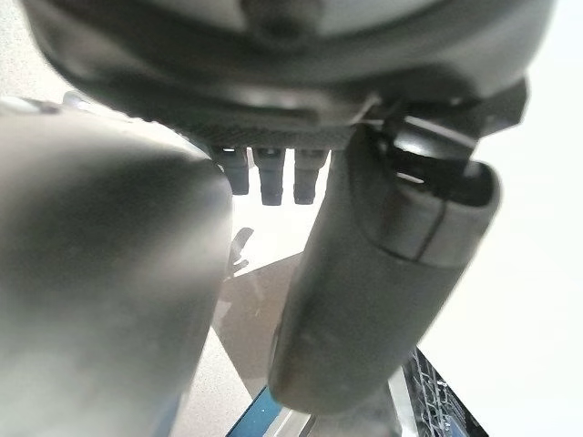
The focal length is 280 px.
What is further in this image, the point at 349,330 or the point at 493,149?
the point at 493,149

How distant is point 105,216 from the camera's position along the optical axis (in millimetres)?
61

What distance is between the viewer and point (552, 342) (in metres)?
0.167

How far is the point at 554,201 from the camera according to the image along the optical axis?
0.145m

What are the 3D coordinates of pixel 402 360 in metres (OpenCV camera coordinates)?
(0.024, 0.032, 0.069)

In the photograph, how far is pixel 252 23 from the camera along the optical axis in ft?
0.121

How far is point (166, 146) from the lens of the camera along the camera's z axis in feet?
0.263

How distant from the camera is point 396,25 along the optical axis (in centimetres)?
3.9

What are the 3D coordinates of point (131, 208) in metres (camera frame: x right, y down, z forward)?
(-0.040, -0.006, 0.065)

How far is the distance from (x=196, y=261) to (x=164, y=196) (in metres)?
0.019

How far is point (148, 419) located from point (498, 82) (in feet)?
0.356

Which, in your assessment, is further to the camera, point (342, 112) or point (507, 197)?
point (507, 197)

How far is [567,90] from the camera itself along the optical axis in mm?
127

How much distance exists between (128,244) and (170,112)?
0.104ft

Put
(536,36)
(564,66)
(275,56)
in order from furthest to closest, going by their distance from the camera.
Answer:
1. (564,66)
2. (536,36)
3. (275,56)

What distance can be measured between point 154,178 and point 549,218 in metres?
0.187

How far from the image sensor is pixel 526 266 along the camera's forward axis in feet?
0.547

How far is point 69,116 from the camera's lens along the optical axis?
0.074m

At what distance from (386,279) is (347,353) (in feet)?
0.078

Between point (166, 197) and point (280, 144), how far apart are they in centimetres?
3.3

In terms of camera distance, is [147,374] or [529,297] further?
[529,297]

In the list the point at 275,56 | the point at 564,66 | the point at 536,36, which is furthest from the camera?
the point at 564,66

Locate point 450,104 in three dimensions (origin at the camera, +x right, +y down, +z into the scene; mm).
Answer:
(31, -27, 58)
